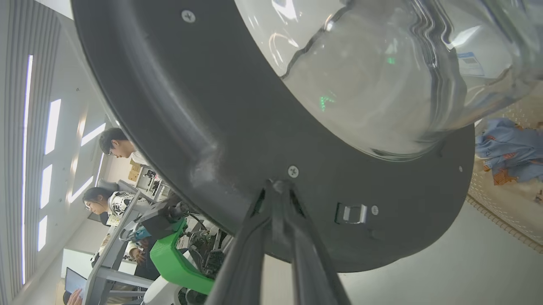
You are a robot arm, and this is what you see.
- front-most of pixel (x=474, y=237), pixel (x=494, y=140): Pixel (x=494, y=140)
- spatial distance pixel (x=503, y=121) to pixel (x=494, y=140): 34 millimeters
- depth order pixel (x=503, y=121) vs pixel (x=463, y=231) - farther: Pixel (x=463, y=231)
- estimated depth of pixel (x=466, y=234): 406 millimeters
- Euclidean pixel (x=501, y=240)–pixel (x=466, y=234): 56 millimeters
- 3D distance between pixel (x=463, y=231) and pixel (x=500, y=230): 61 millimeters
- distance from camera to pixel (x=500, y=230): 363 millimeters
